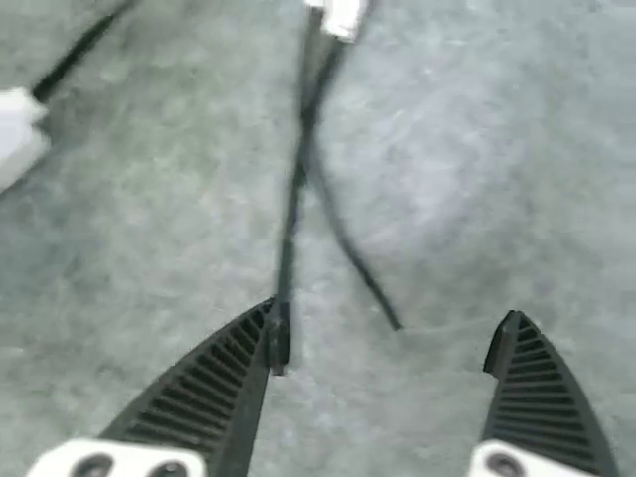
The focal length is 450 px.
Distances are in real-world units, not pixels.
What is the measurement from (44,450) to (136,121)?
0.129m

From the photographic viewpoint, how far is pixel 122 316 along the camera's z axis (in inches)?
6.79

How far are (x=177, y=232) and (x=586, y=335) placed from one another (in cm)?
16.9

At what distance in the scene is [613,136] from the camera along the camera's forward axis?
0.616 ft

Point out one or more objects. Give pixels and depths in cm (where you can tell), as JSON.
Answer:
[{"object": "cords", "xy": [295, 192]}, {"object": "plug", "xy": [338, 15], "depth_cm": 17.6}, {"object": "white socket", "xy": [15, 139], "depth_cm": 16.3}]

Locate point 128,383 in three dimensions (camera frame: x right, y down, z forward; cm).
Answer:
(-7.0, 5.7, 17.2)

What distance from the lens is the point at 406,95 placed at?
18.1cm

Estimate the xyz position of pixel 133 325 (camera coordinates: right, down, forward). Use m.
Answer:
(-0.068, 0.035, 0.173)

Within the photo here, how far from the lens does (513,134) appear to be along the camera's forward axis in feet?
0.605

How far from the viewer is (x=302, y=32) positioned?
0.178 meters

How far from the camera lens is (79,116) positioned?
174 mm

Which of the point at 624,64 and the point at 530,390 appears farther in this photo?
the point at 624,64

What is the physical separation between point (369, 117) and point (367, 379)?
0.341 ft

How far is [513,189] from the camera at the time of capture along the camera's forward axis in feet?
0.603

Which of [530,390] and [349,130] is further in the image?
[349,130]

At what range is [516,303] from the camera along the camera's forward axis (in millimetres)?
183

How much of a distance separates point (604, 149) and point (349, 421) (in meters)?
0.152
